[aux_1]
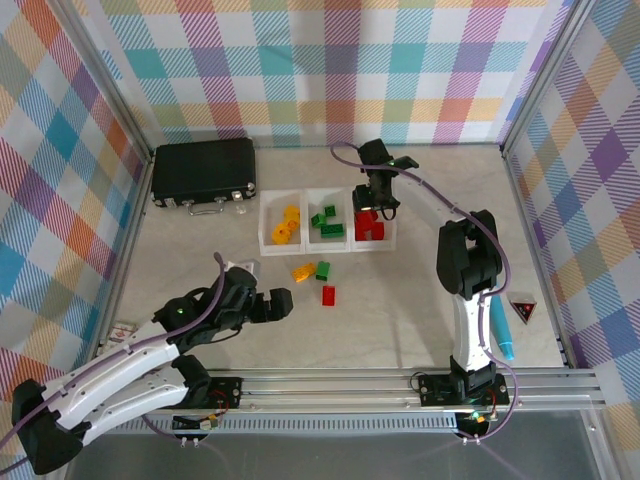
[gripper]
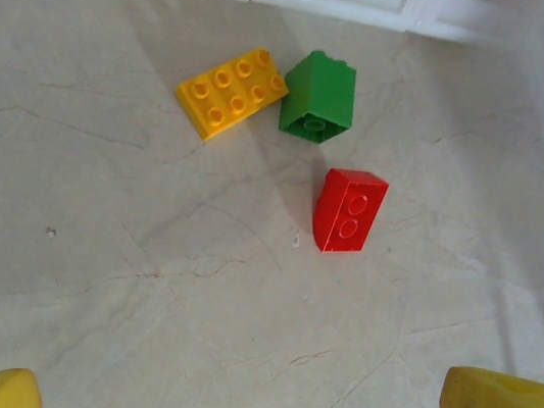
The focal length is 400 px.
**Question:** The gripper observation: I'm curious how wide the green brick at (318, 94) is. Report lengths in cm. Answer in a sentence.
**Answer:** I'd put it at 3.8 cm.

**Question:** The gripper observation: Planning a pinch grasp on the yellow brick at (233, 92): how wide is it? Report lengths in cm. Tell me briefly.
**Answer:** Maybe 3.1 cm.

